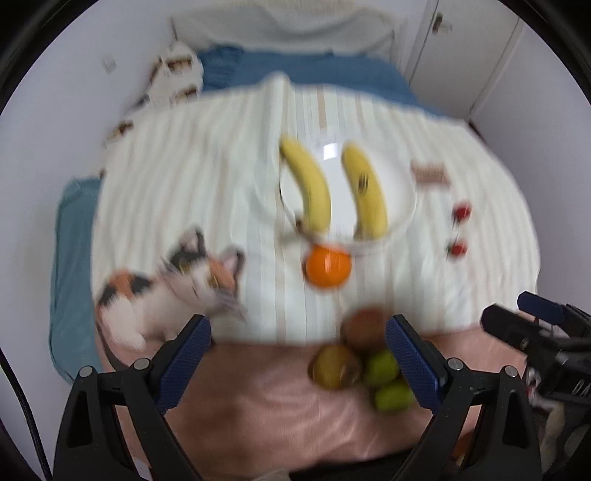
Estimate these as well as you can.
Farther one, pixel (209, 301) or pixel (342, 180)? Pixel (342, 180), I'd say.
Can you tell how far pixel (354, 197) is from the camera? It's 30.4 centimetres away.
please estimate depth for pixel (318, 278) Looks like 26.5 centimetres.
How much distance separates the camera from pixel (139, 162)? Roughly 30.1 centimetres from the viewpoint.
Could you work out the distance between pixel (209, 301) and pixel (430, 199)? Looks like 33.5 centimetres.
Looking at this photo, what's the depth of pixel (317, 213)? Somewhere near 28.7 centimetres.
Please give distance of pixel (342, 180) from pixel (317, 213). It comes to 7.7 centimetres.
